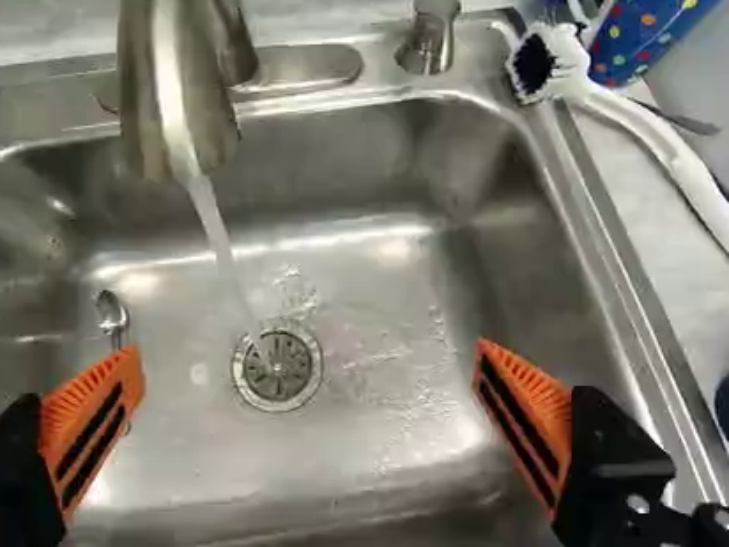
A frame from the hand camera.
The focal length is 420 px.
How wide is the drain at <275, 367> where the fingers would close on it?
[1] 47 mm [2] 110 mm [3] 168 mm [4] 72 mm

2

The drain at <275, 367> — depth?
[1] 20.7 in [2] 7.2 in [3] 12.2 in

1

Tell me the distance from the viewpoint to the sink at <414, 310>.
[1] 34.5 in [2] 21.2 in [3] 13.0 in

2

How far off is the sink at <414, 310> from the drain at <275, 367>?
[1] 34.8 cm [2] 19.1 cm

2

